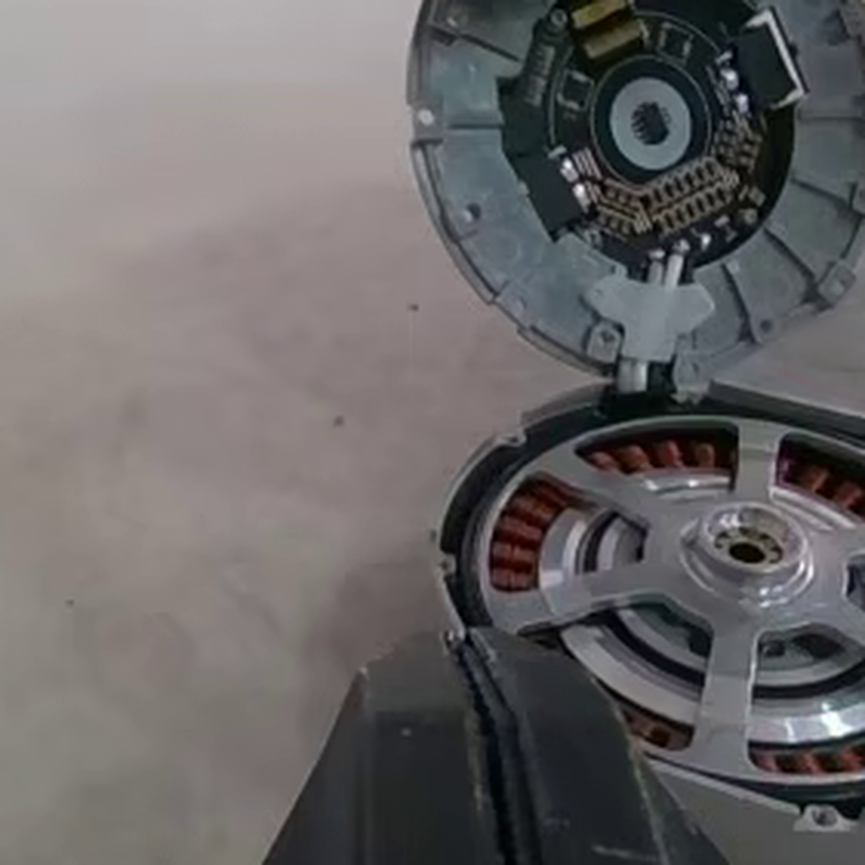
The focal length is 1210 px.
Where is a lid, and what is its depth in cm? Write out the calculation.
Position in the image: (657, 109)
Endpoints: (435, 223), (862, 9)
Size in pixels = sqrt((862 - 435)^2 + (223 - 9)^2) = 478 px
Real size: about 7.2 cm
Depth = focal length * real size / size in pixels = 1210 * 7.2 / 478 = 18.2 cm
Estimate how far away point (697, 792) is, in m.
0.16
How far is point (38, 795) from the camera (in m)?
0.18
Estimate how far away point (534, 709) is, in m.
0.08
